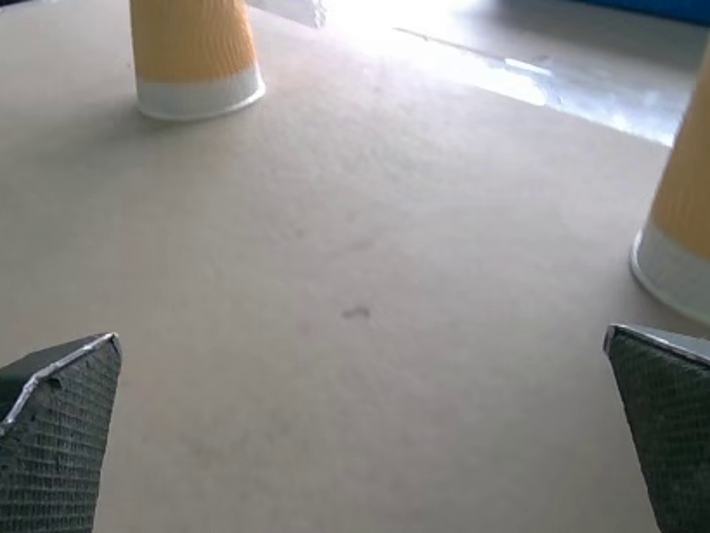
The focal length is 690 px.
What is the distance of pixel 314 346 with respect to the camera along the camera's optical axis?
7.95 inches

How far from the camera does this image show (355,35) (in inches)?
17.81

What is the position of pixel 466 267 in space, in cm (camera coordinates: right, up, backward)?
(3.6, 0.0, -23.0)

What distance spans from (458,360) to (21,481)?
0.464ft

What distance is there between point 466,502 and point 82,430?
0.321 feet

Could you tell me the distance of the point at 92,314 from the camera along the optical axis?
218 millimetres

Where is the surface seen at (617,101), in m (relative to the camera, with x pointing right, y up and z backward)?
(0.123, 0.078, -0.334)

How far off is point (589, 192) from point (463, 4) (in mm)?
290

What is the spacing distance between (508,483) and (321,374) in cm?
5.9

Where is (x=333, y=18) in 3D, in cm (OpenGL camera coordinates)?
(-1.6, 17.9, -49.4)

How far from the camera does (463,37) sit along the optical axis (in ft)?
1.437

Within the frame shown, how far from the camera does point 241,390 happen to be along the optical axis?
0.189m

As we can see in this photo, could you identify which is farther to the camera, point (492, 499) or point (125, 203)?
point (125, 203)

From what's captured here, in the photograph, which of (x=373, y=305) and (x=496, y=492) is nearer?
(x=496, y=492)

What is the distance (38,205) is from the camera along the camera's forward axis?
0.926 ft

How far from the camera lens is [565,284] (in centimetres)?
22.0

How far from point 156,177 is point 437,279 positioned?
14.3cm

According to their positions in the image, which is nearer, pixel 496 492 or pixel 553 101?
pixel 496 492

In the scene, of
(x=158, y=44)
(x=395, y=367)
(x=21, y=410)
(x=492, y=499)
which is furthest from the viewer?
(x=158, y=44)

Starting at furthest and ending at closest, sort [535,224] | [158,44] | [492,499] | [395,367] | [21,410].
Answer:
[158,44] → [535,224] → [395,367] → [492,499] → [21,410]

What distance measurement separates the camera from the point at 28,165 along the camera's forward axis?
31.2cm

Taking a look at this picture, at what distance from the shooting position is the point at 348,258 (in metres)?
0.238
